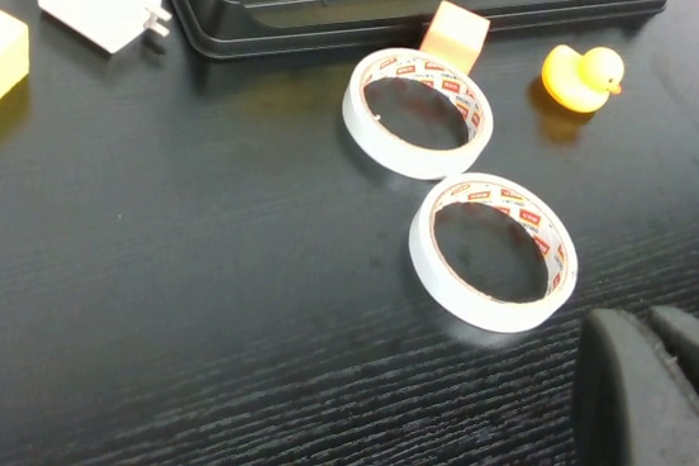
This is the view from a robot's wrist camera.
Can you tell me whether the yellow rubber duck or the tape roll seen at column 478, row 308 is smaller in real life? Format: JSON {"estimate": "yellow rubber duck"}
Say right or left: which way should the yellow rubber duck move to be centred horizontally in this photo? Format: JSON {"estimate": "left"}
which way does the yellow rubber duck move in the image to get to the tape roll, up or down? Format: JSON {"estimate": "down"}
Please say which way the tape roll must be moved horizontally for it to be centred in this photo. Format: JSON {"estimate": "left"}
